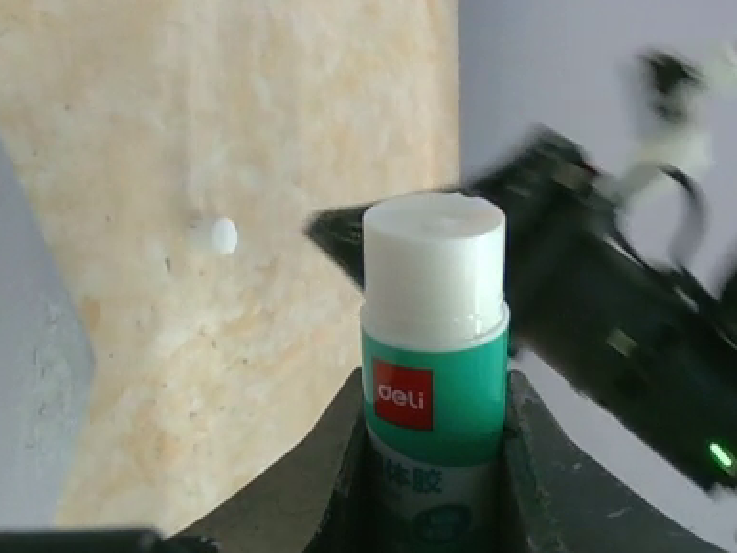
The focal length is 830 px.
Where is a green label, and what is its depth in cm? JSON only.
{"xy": [435, 393], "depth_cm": 10.4}
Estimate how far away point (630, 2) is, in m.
0.77
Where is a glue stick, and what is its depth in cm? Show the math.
Pixel: (435, 316)
Edge pixels: (372, 441), (500, 441)
Size in pixels = 500 - 372 = 128 px
Physical size ~ 1.7 cm
Depth = focal length * physical size / size in pixels = 830 * 1.7 / 128 = 11.0 cm
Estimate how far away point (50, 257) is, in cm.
36.2
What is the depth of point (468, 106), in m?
0.83
